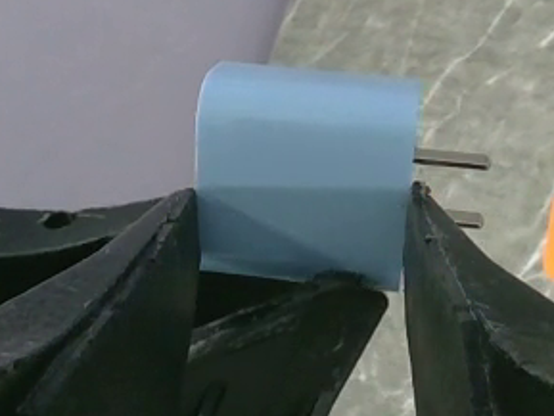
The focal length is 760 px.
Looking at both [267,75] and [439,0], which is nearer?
[267,75]

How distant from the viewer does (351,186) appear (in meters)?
0.142

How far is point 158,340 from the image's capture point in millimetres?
116

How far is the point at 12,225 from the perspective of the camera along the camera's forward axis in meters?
0.204

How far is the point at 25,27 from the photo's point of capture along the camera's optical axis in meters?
0.653

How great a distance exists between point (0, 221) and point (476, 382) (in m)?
0.160

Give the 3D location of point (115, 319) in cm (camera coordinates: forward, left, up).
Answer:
(9.4, 1.9, -1.3)

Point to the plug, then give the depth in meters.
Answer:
(303, 163), 0.142 meters

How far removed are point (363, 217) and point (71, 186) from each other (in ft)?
2.009

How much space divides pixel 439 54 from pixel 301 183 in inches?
15.94

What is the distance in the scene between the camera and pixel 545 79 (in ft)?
1.438

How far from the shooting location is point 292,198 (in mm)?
145

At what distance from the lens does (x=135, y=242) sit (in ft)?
0.382

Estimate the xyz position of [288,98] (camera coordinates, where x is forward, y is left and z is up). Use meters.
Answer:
(0.141, -0.002, 0.021)

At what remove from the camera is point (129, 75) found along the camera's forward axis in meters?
0.709

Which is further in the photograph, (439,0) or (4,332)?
(439,0)

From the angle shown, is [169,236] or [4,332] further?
[169,236]

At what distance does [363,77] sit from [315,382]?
6.2 cm
